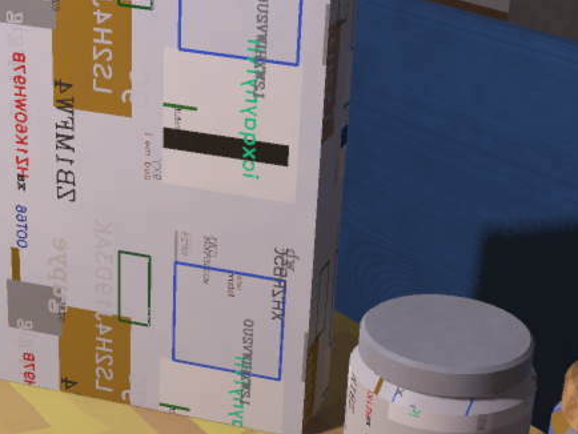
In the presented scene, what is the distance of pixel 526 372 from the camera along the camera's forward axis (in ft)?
1.687

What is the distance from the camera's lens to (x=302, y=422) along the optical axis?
64.2 cm

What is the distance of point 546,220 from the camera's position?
104.9 centimetres

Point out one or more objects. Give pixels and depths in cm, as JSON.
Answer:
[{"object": "box", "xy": [157, 147], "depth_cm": 61.2}]

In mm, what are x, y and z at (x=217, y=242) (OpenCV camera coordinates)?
(-37, 14, 620)

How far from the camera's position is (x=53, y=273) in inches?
25.86

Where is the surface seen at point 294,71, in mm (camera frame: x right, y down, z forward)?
(3, -72, 577)

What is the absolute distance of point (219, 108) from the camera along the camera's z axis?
59.5cm

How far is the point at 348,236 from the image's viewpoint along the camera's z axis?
128.9 cm

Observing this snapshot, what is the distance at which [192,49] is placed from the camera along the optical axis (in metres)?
0.589

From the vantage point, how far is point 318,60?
0.571 metres
